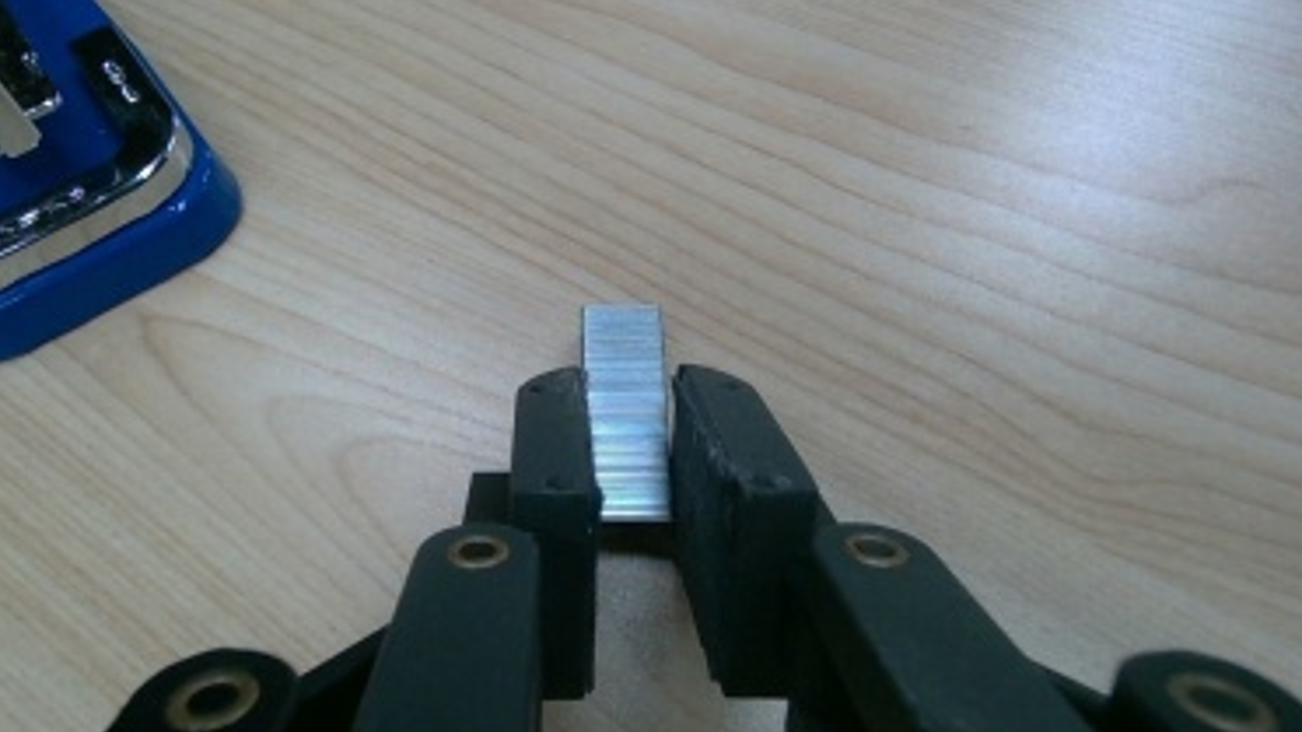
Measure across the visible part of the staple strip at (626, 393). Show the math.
Actual size ≈ 2.8 cm
Edges: (626, 306), (626, 520)
Size in pixels = 520 - 306 = 214 px
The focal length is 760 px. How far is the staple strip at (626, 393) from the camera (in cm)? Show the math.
Depth = focal length × actual size / size in pixels = 760 × 2.8 / 214 = 9.9 cm
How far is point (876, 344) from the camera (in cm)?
12.4
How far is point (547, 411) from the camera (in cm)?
8.6
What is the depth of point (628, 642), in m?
0.101
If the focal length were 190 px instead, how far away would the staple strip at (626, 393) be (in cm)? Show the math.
Depth = focal length × actual size / size in pixels = 190 × 2.8 / 214 = 2.5 cm
